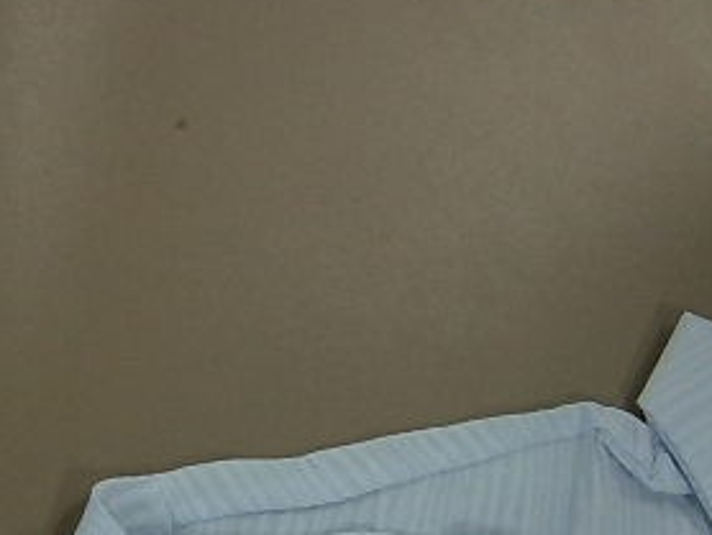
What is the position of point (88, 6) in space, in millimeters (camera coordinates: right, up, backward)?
(-82, 80, -365)

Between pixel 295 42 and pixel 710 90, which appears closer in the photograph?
pixel 295 42

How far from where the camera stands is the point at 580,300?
391 millimetres

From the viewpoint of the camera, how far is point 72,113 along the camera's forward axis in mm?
350

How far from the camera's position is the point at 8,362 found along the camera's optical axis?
0.32 m

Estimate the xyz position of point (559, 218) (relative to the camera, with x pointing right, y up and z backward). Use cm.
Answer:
(6.5, 1.5, -39.9)

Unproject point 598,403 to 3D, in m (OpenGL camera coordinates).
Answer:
(0.074, -0.042, -0.380)

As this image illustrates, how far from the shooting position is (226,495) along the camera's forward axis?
32.5cm

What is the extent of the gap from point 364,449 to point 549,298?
0.08 m

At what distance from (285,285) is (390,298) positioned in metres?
0.03

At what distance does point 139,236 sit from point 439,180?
10.0 centimetres

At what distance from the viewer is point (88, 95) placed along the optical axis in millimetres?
354

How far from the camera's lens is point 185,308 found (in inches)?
13.44

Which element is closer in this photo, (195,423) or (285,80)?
(195,423)

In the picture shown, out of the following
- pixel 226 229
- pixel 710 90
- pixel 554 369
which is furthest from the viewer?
pixel 710 90

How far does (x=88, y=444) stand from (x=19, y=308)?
1.69 inches

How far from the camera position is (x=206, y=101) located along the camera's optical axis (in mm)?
368

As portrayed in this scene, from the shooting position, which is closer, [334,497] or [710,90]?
[334,497]

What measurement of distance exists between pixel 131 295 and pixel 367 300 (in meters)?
0.07

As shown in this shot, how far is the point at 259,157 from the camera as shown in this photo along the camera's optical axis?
36.8 cm

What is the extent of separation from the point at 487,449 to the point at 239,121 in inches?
4.91

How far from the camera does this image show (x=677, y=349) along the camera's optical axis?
392 mm

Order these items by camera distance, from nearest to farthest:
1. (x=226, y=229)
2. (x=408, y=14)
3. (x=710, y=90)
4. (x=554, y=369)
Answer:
1. (x=226, y=229)
2. (x=554, y=369)
3. (x=408, y=14)
4. (x=710, y=90)
